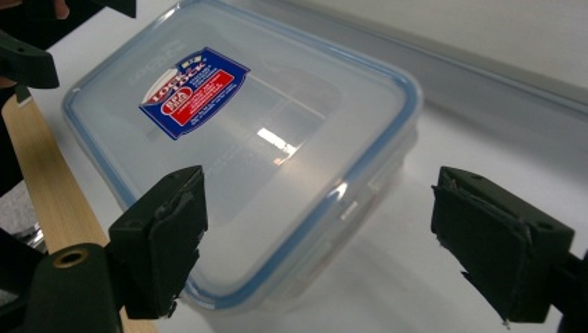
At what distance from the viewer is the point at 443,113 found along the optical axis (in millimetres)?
189

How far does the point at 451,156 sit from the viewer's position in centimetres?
17.4

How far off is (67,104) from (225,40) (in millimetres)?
109

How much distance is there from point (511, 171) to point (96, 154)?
220 millimetres

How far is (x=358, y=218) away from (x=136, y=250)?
131mm

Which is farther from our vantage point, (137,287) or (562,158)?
(562,158)

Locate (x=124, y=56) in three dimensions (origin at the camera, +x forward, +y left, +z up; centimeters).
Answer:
(19.4, 11.0, 7.1)

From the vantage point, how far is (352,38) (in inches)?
9.64

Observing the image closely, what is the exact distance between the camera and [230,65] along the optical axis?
0.513ft

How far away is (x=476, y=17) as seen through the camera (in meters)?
0.201

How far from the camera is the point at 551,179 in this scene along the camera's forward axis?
0.503 feet

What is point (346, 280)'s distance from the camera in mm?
158

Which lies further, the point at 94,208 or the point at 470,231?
the point at 94,208

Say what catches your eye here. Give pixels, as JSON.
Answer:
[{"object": "container", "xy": [264, 139]}]

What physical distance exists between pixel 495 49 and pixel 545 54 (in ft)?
0.082

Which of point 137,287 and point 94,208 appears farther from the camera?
point 94,208

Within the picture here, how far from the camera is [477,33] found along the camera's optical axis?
19.3 centimetres

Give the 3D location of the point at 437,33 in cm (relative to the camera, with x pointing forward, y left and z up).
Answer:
(20.3, -9.8, 9.0)
